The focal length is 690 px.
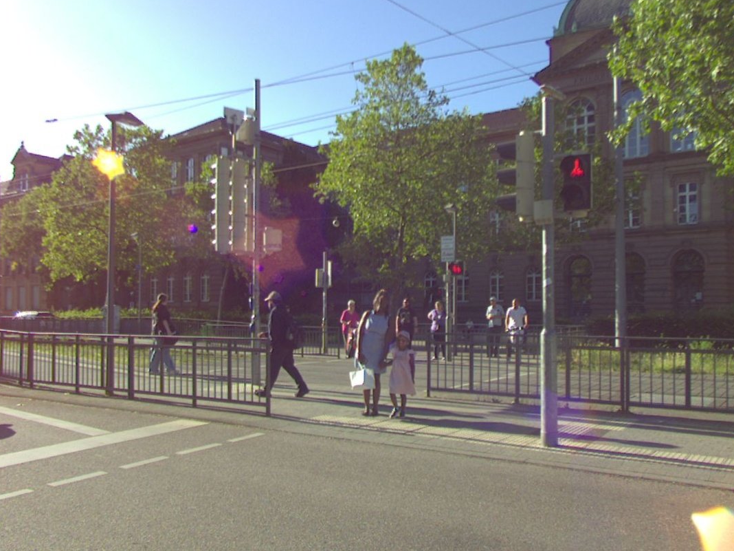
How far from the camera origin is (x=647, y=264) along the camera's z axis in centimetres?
5781

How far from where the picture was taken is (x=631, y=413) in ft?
29.5

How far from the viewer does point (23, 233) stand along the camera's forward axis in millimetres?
62071

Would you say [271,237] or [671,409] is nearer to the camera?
[671,409]

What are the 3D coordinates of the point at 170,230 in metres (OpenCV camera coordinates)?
(-13.65, -3.07, 47.01)

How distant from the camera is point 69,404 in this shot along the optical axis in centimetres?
1030

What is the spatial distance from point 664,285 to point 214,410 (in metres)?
42.9

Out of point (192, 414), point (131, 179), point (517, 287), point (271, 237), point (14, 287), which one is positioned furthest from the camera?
point (14, 287)

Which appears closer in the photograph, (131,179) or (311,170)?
(131,179)

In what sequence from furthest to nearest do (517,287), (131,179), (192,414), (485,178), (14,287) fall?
(14,287)
(517,287)
(131,179)
(485,178)
(192,414)

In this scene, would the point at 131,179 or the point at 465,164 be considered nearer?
the point at 465,164

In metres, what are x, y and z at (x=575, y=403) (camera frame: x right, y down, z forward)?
(3.15, 1.89, 10.55)

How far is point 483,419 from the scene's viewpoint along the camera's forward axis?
8762mm

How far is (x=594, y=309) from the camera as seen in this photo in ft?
193

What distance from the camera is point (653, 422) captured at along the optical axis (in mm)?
8655

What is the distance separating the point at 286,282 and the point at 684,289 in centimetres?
2985

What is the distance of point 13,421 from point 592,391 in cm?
944

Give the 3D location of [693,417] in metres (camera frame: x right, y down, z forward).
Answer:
(4.17, 1.77, 9.02)

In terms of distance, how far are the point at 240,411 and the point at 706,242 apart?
43036 mm

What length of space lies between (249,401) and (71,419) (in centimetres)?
265

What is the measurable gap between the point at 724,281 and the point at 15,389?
4349 cm

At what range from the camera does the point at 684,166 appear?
152ft

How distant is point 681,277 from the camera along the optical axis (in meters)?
46.8
